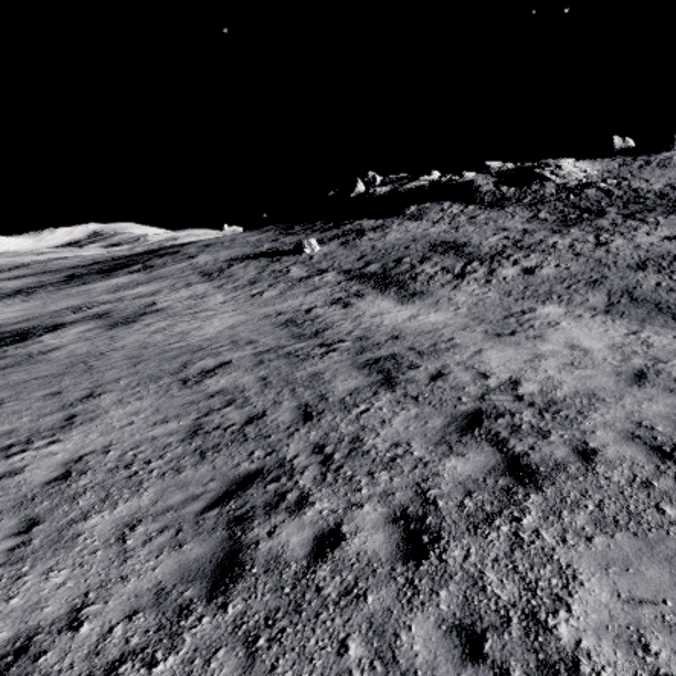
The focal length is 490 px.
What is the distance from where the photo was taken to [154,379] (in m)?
12.7

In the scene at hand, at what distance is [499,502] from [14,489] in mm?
7280

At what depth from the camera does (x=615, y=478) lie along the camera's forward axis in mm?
6669

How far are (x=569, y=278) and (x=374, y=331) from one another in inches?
377

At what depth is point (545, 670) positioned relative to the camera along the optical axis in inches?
166

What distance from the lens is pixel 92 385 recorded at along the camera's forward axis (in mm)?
12610

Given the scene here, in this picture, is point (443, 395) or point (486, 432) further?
point (443, 395)

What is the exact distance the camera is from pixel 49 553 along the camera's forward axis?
6.33 m

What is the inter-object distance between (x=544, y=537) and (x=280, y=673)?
3166mm

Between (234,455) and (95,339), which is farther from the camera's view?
(95,339)

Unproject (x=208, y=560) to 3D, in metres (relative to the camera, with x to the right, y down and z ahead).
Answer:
(-1.50, 2.56, 5.95)

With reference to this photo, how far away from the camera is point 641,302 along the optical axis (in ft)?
51.9

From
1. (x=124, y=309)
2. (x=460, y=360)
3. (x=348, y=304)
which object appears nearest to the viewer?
(x=460, y=360)

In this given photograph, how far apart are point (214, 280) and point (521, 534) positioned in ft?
92.9

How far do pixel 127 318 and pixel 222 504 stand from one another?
17190 mm

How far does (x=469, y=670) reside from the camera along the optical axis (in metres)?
4.27

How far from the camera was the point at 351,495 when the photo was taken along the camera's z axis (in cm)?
688

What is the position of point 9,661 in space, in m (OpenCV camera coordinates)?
(-3.01, 2.95, 4.84)

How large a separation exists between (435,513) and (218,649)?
286 centimetres

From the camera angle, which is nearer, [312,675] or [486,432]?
[312,675]

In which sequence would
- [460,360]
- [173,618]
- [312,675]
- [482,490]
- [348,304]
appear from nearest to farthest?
[312,675]
[173,618]
[482,490]
[460,360]
[348,304]

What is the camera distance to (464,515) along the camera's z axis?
623 centimetres

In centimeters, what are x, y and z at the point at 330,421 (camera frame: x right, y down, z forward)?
(-13, 152, 918)
